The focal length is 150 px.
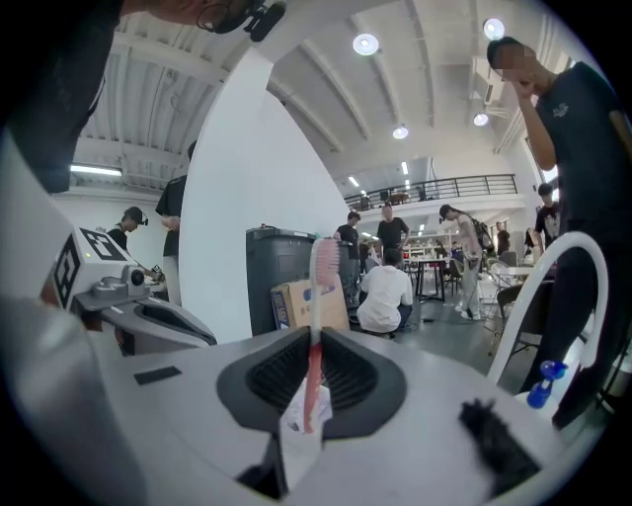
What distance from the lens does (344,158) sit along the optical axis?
18.305ft

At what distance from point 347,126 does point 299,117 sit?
5.910 ft

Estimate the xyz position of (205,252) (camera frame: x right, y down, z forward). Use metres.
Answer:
(-0.411, -0.004, 0.471)

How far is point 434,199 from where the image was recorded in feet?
14.878

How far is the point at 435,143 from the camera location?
3931mm

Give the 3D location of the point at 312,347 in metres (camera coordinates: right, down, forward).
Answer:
(-0.004, 0.070, 0.100)

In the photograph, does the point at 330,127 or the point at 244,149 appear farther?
the point at 330,127

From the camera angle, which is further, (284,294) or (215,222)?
(284,294)

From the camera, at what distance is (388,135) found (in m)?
4.507

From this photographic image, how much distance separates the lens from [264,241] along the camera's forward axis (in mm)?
931

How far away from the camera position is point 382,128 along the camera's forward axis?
4374 millimetres

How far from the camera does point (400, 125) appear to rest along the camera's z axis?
3897 millimetres

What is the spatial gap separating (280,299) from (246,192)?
57.6 cm

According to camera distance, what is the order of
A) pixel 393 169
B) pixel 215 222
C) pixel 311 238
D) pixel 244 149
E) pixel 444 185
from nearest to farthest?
1. pixel 215 222
2. pixel 244 149
3. pixel 311 238
4. pixel 444 185
5. pixel 393 169

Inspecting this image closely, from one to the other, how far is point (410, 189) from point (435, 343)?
5665mm

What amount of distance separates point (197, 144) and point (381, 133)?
6576mm

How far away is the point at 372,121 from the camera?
4.171 meters

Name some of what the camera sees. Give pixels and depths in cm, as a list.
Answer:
- toothbrush [316, 342]: 10.1 cm
